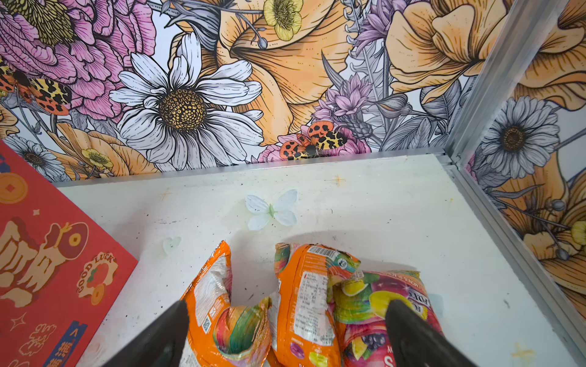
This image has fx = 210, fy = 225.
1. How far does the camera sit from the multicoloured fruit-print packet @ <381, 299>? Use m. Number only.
0.225
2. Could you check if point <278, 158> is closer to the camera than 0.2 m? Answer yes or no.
No.
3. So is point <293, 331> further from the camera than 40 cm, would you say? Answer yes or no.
No.
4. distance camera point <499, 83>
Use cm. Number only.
34.2
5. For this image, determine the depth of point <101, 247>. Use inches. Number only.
11.7
